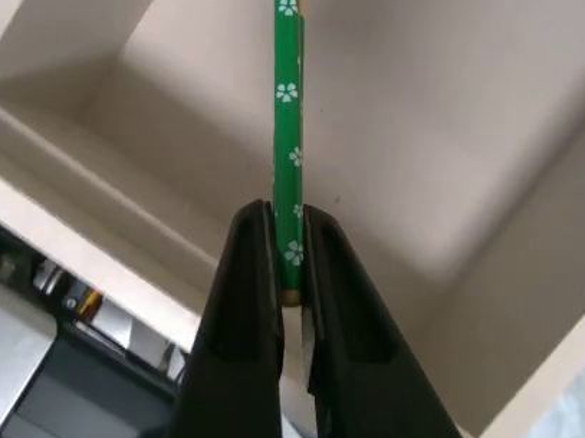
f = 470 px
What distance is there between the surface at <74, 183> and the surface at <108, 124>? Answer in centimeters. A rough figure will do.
15 centimeters

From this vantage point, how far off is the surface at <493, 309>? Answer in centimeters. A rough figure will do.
32 centimeters

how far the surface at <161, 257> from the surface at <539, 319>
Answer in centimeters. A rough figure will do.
21 centimeters

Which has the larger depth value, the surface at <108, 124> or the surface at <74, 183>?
the surface at <108, 124>

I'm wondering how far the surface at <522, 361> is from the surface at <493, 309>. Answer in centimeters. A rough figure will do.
6 centimeters

